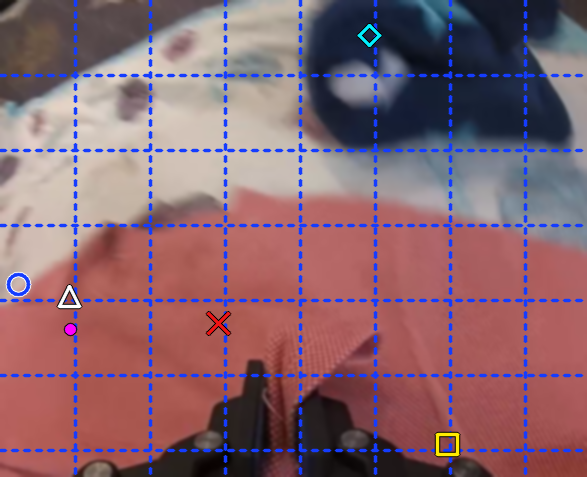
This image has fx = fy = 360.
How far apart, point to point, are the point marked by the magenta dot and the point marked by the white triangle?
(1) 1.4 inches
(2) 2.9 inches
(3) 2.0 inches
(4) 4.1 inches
1
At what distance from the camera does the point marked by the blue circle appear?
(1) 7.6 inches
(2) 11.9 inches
2
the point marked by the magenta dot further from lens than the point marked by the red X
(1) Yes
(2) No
1
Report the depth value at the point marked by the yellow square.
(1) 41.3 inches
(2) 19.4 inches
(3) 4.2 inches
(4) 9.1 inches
3
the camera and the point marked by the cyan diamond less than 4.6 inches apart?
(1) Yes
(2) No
2
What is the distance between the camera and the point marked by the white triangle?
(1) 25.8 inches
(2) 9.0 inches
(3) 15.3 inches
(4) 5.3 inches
2
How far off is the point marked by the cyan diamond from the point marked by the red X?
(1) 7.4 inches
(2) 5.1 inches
1
